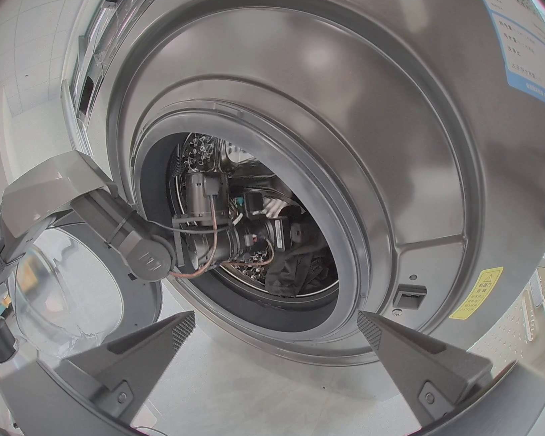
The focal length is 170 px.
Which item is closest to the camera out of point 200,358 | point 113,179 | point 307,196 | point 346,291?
point 307,196

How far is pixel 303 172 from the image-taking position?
93mm

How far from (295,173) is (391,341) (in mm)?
99

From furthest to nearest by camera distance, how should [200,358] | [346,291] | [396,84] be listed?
[200,358], [346,291], [396,84]

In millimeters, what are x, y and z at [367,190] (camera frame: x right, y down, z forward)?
(49, -14, 84)

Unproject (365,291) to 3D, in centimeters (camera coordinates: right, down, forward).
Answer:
(7.0, 5.4, 11.5)

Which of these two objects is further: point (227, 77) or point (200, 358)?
point (200, 358)

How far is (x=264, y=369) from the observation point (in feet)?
1.36

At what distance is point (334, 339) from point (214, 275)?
0.24m

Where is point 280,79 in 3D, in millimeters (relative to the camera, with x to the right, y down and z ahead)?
(4, -68, 72)

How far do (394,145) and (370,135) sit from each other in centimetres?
1.2

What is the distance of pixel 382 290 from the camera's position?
0.11m

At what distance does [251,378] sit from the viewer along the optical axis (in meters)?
0.40

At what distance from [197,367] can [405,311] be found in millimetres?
647

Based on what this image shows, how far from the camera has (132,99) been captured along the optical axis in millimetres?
121

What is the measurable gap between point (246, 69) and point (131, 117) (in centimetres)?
14.8

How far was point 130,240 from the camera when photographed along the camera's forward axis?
0.16 metres

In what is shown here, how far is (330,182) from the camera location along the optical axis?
0.09 m

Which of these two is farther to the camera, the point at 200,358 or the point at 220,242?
the point at 200,358

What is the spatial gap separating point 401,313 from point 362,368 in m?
0.14

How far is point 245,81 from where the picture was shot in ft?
0.26

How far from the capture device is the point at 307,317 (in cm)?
22.0
